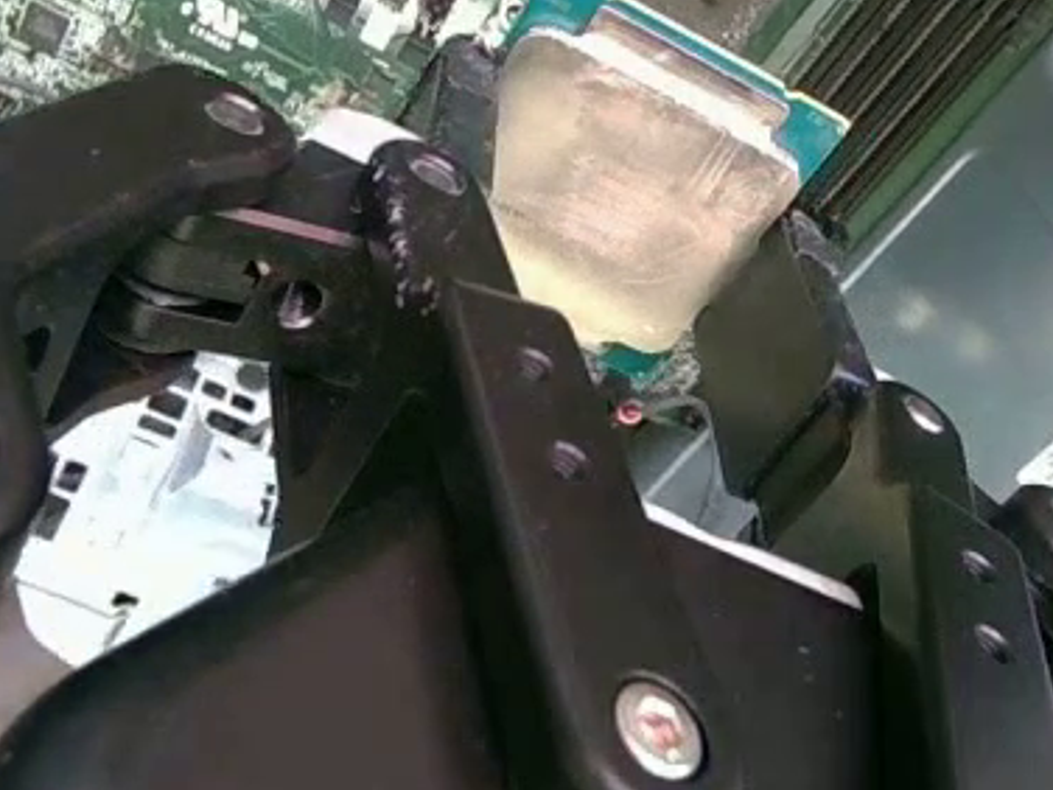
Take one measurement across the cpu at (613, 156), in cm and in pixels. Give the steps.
Real size ~ 4.3 cm
Opposite edges: (499, 71), (746, 256)
Size in pixels = sqrt((746 - 499)**2 + (256 - 71)**2) = 309 px
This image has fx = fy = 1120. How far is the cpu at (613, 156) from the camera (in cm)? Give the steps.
Depth = focal length * real size / size in pixels = 1120 * 4.3 / 309 = 15.6 cm
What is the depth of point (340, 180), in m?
0.11
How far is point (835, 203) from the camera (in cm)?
30.7
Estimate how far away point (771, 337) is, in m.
0.14
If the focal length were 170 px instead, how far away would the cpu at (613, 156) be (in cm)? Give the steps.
Depth = focal length * real size / size in pixels = 170 * 4.3 / 309 = 2.4 cm
